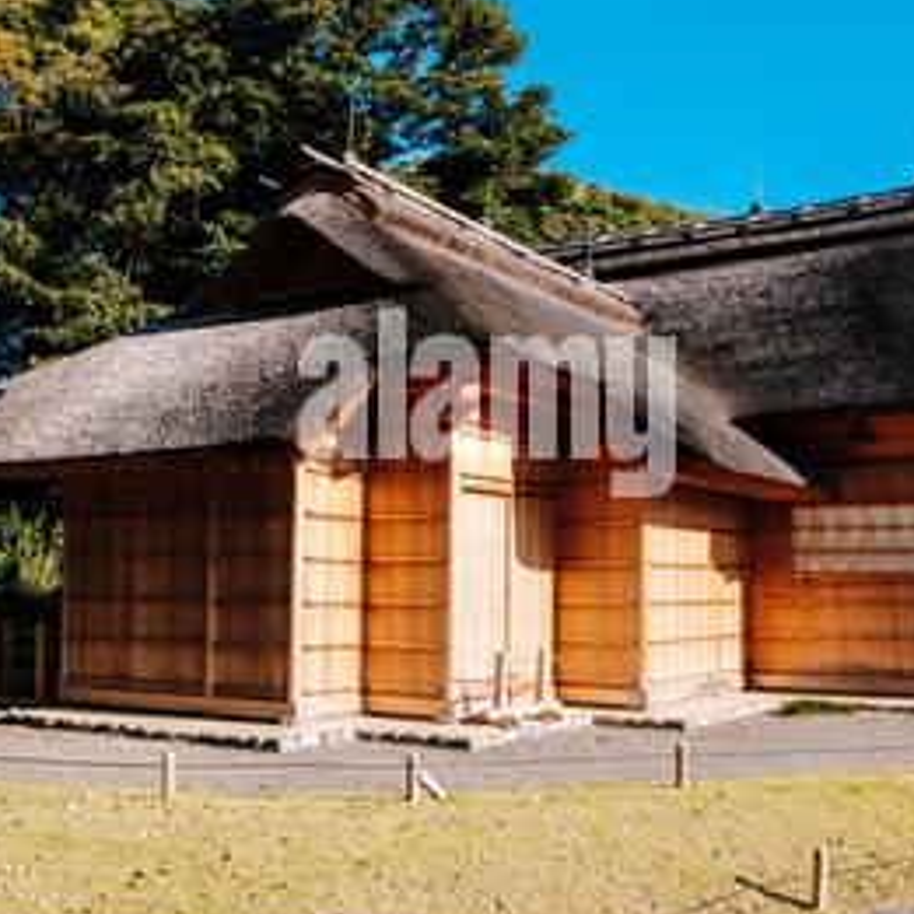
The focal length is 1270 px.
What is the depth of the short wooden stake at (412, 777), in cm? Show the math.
Edges: (410, 752), (413, 801)
True span ≈ 38.4 cm
Span in the image = √((413 - 410)² + (801 - 752)²) = 49 px
Distance = focal length × true span / span in the image = 1270 × 38.4 / 49 = 995.3 cm
